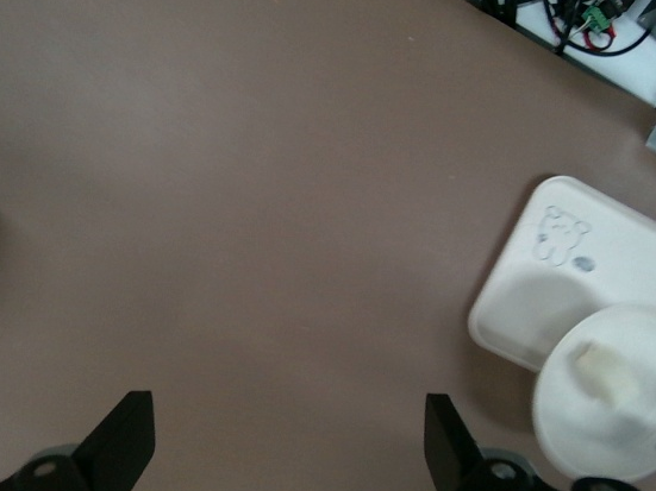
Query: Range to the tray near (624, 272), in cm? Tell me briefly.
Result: The estimated depth of the tray near (624, 272) from the camera is 56.6 centimetres.
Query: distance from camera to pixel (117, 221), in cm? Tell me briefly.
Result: Relative to the camera, pixel (117, 221) sits at a depth of 49.6 centimetres.
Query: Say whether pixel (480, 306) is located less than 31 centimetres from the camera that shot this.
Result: no
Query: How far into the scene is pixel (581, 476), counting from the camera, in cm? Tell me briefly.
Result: Looking through the camera, pixel (581, 476) is about 55.5 centimetres away.
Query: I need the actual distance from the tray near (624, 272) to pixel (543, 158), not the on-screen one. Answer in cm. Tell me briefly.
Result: The 3D distance between the tray near (624, 272) and pixel (543, 158) comes to 17.6 centimetres.
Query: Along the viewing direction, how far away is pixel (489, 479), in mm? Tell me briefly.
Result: Looking through the camera, pixel (489, 479) is about 104 millimetres away.
